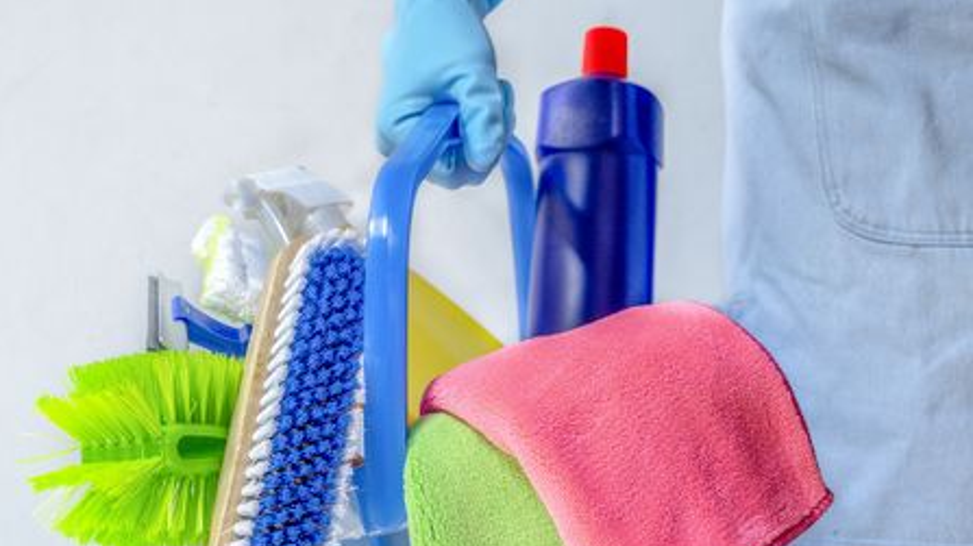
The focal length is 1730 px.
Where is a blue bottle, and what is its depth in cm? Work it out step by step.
Pixel: (595, 192)
Opposite edges: (577, 325), (612, 29)
Apparent span = sqrt((612 - 577)**2 + (325 - 29)**2) = 298 px
Actual span ~ 17.2 cm
Depth = focal length * actual span / apparent span = 1730 * 17.2 / 298 = 99.9 cm
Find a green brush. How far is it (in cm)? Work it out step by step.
Pixel: (142, 449)
Opposite edges: (92, 542), (194, 353)
Apparent span = sqrt((194 - 92)**2 + (542 - 353)**2) = 215 px
Actual span ~ 11.2 cm
Depth = focal length * actual span / apparent span = 1730 * 11.2 / 215 = 90.1 cm
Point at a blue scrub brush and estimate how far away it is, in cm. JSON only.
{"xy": [290, 442], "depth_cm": 88.1}
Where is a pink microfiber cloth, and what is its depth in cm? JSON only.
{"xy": [654, 460], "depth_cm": 84.6}
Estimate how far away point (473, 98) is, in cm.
97.0
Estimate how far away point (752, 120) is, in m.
0.896
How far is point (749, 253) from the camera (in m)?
0.901
